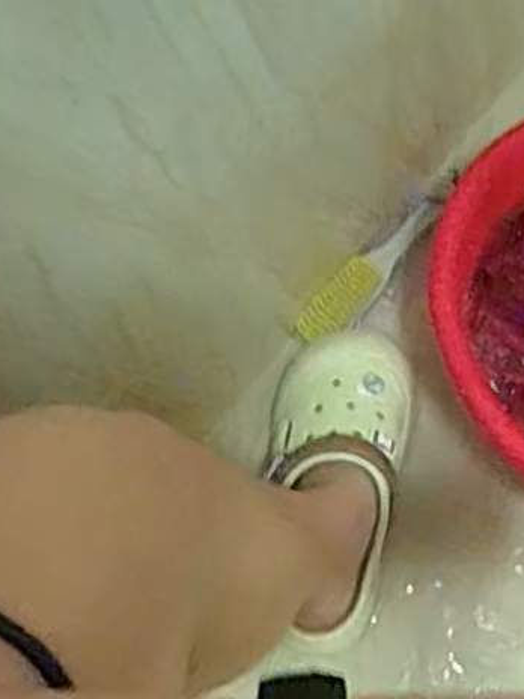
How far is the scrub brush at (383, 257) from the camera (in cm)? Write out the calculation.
Edge pixels: (460, 173), (302, 342)
Actual span parallel to the image plane ≈ 20.8 cm
Apparent span = √((460 − 302)² + (342 − 173)²) = 231 px
Focal length ≈ 940 px
Depth = focal length × actual span / apparent span = 940 × 20.8 / 231 = 84.6 cm
